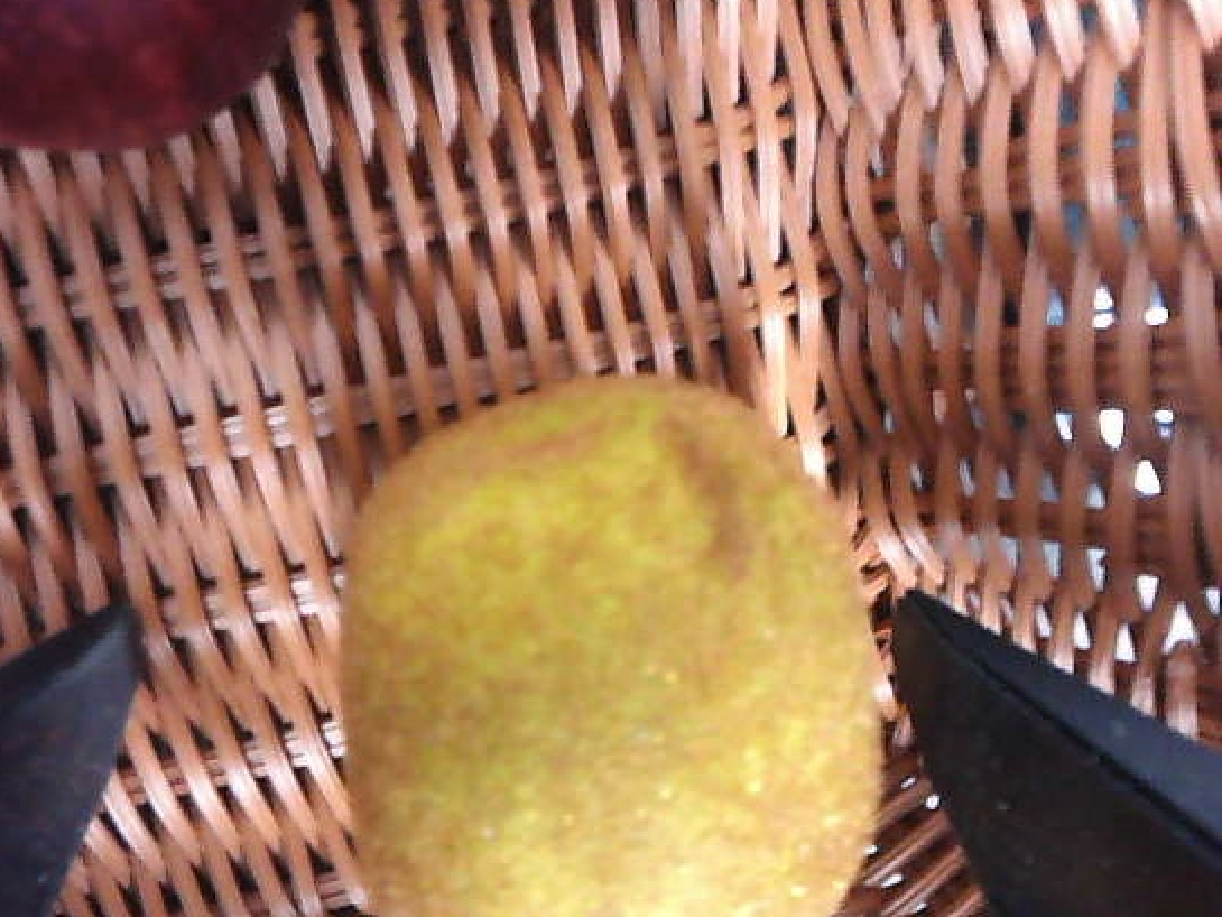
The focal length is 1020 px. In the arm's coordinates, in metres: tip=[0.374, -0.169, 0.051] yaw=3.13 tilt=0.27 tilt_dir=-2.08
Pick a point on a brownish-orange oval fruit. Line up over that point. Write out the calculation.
Brownish-orange oval fruit: at (611, 655)
Going straight down, the gripper lands at: (529, 624)
Gap right in the picture ≈ 0.003 m
Gap up in the picture ≈ 0.008 m, after correcting for the viewing angle (in raw pixels, the point is below the landing spot)
Picture right, in the arm's axes = (cos(yaw), sin(yaw)) = (cos(3.13), sin(3.13)) = (-1.000, 0.012)
Picture up, in the arm's axes = (-sin(yaw), cos(yaw)) = (-0.012, -1.000)
Move = gap right × picture right + gap up × picture up = 0.003 × (-1.000, 0.012) + 0.008 × (-0.012, -1.000) = (-0.003, -0.008) m
Goal = tip + move = (0.374, -0.169) + (-0.003, -0.008) = (0.371, -0.177) m
Distance to move = √((-0.003)² + (-0.008)²) = 0.009 m
Lined up already (within 0.02 m)? 0.009 < 0.02, so yes
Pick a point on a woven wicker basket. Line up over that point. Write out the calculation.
Woven wicker basket: at (684, 202)
Going straight down, the gripper lands at: (529, 624)
Gap right in the picture ≈ 0.023 m
Gap up in the picture ≈ 0.051 m
Picture right, in the arm's axes = (cos(yaw), sin(yaw)) = (cos(3.13), sin(3.13)) = (-1.000, 0.012)
Picture up, in the arm's axes = (-sin(yaw), cos(yaw)) = (-0.012, -1.000)
Move = gap right × picture right + gap up × picture up = 0.023 × (-1.000, 0.012) + 0.051 × (-0.012, -1.000) = (-0.024, -0.051) m
Goal = tip + move = (0.374, -0.169) + (-0.024, -0.051) = (0.350, -0.220) m
Distance to move = √((-0.024)² + (-0.051)²) = 0.056 m
Lined up already (within 0.02 m)? 0.056 ≥ 0.02, so no
